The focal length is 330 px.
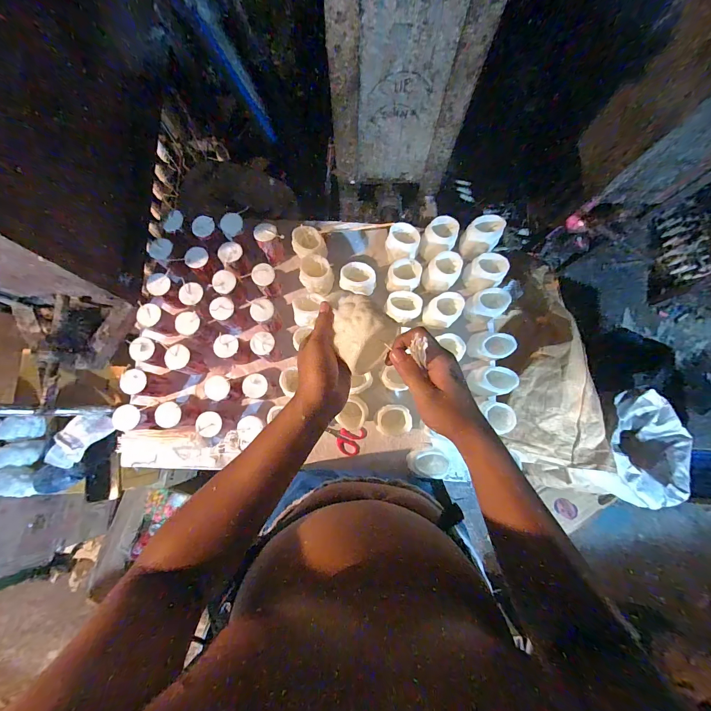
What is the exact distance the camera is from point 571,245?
1141 millimetres

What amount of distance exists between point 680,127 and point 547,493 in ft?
3.195

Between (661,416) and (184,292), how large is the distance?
4.317 feet

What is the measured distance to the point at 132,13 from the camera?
82.4 cm

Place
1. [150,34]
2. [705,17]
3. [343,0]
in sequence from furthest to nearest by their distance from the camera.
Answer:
[150,34] > [705,17] > [343,0]

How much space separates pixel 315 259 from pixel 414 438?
45.6 cm

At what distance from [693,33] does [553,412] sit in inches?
30.68

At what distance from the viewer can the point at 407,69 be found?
1.745 ft

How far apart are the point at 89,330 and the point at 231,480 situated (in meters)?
0.632

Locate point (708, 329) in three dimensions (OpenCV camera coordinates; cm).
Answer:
(153.7, -11.2, 142.0)

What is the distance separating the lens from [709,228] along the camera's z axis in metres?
1.239

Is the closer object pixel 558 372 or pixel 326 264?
pixel 326 264

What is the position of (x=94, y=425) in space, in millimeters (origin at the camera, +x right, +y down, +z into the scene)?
(-563, 152, 703)

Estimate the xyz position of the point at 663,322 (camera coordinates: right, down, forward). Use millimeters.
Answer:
(1342, -144, 1423)

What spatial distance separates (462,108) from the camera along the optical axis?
600 mm

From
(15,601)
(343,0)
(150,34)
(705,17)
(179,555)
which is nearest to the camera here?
(179,555)

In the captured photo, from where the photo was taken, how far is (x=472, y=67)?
52.8 centimetres

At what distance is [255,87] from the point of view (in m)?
1.062

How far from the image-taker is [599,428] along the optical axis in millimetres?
792

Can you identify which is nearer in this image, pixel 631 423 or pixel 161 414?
pixel 161 414

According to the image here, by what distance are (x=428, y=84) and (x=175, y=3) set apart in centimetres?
83.7

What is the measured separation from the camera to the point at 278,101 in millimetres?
1103

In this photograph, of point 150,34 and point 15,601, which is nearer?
point 150,34
